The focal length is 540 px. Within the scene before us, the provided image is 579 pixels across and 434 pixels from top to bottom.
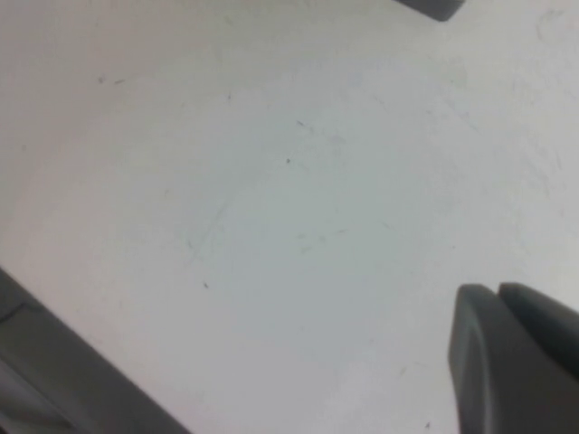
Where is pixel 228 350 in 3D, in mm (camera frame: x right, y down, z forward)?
(-33, 77, 332)

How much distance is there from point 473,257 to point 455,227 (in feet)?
0.070

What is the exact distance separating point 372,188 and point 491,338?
261 millimetres

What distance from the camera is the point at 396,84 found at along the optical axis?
0.338m

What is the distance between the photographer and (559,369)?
0.064m

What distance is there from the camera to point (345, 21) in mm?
339

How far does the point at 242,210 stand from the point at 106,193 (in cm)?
8.3

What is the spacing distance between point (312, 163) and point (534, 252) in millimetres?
148

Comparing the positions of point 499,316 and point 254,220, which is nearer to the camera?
point 499,316

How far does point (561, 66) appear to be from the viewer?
0.343 m

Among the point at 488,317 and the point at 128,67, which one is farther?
the point at 128,67

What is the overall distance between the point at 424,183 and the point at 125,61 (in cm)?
19.9

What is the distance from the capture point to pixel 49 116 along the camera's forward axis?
1.102 ft

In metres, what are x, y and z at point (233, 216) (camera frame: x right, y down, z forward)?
(-0.030, -0.004, 0.334)

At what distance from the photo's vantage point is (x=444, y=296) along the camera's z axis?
0.335 meters

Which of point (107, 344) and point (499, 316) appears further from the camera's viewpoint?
point (107, 344)

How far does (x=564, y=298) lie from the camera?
0.338 m

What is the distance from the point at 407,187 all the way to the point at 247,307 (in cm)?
12.4

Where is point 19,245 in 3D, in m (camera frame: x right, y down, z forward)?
(-0.158, 0.014, 0.333)

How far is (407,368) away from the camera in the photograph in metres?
0.333

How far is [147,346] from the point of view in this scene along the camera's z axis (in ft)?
1.088
